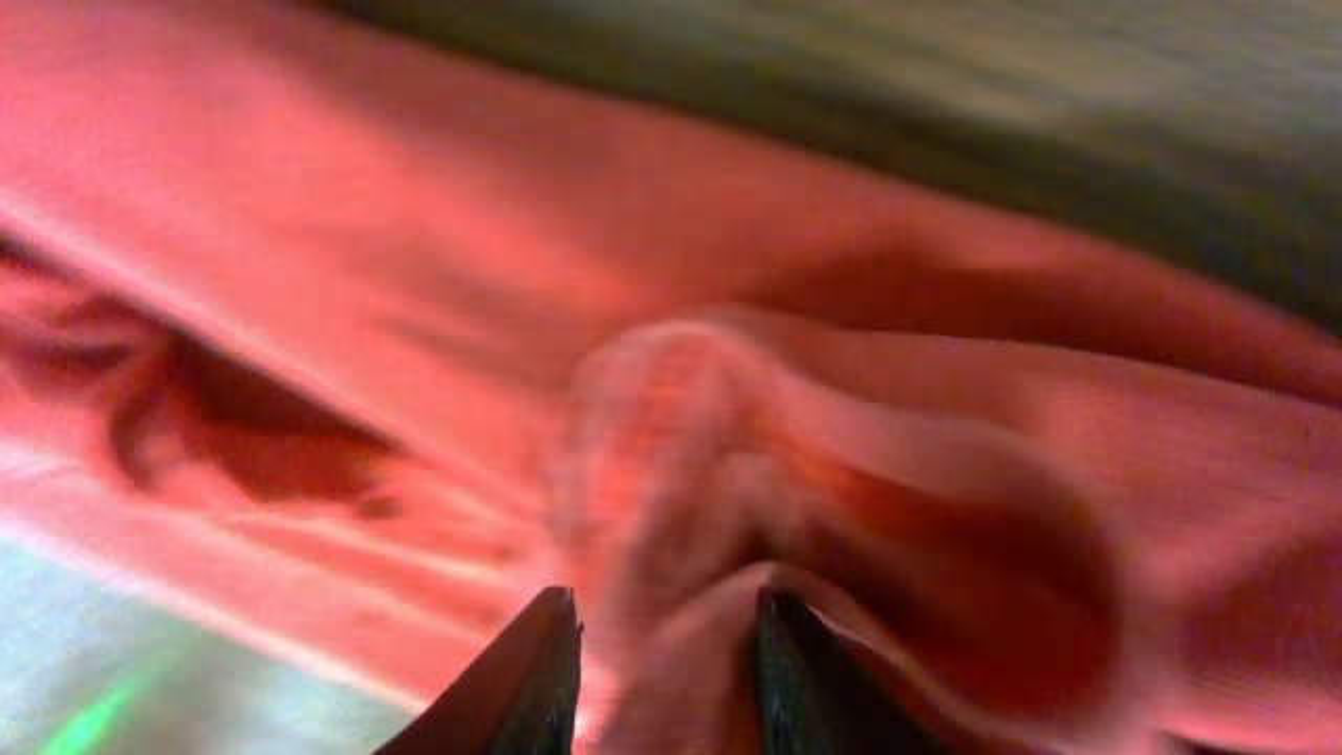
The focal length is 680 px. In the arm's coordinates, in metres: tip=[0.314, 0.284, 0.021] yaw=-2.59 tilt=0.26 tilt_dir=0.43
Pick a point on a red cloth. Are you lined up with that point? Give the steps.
Red cloth: pixel (370, 221)
Where the gripper would land: (663, 624)
Error right in the picture: about -0.042 m
Error up in the picture: about 0.053 m
Picture right, in the arm's axes = (cos(yaw), sin(yaw)) = (cos(-2.59), sin(-2.59)) = (-0.852, -0.524)
Picture up, in the arm's axes = (-sin(yaw), cos(yaw)) = (0.524, -0.852)
Move = error right * picture right + error up * picture up = -0.042 * (-0.852, -0.524) + 0.053 * (0.524, -0.852) = (0.064, -0.023) m
New position = tip + move = (0.314, 0.284) + (0.064, -0.023) = (0.378, 0.261) m
Length of the move = sqrt(0.064^2 + (-0.023)^2) = 0.068 m
Lined up (within 0.02 m)? 0.068 >= 0.02, so no
